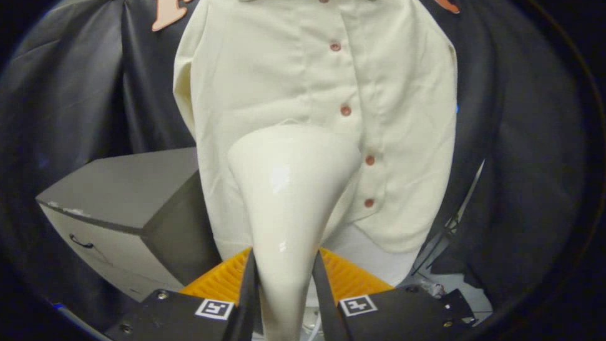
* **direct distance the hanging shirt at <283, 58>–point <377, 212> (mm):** 285
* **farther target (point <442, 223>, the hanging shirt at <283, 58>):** point <442, 223>
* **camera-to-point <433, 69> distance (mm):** 234
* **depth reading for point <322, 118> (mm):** 245
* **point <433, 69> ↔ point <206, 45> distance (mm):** 340
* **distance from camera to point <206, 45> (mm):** 206
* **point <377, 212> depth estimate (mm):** 299
